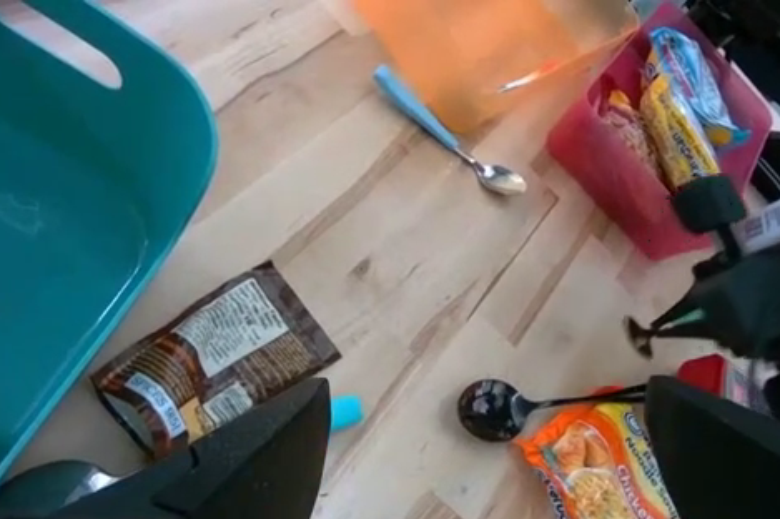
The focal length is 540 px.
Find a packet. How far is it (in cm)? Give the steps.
Pixel: (243, 346)
Opposite edges: (115, 416), (304, 308)
Size in the image = √((304 − 115)² + (416 − 308)²) = 218 px
Actual size ≈ 12.2 cm
Distance = focal length × actual size / size in the image = 540 × 12.2 / 218 = 30.2 cm
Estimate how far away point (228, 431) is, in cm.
8.0
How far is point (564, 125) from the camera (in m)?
0.49
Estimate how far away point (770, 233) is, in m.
0.56
